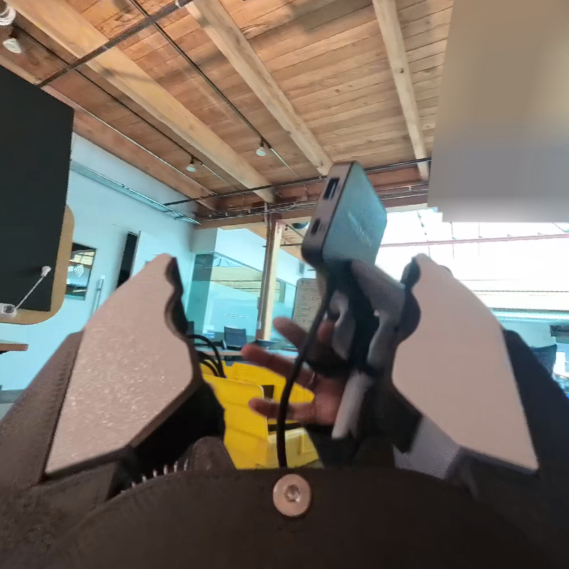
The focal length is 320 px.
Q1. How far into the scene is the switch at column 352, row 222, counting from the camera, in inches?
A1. I'd say 6.6 in.

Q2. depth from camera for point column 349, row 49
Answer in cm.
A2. 275.8 cm or so.

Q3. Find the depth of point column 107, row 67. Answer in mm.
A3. I'd estimate 2969 mm.

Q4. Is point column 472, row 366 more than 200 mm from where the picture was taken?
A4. nope

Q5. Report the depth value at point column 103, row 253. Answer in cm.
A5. Looks like 489.7 cm.

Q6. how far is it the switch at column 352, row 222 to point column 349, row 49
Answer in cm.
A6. Somewhere around 335.4 cm.

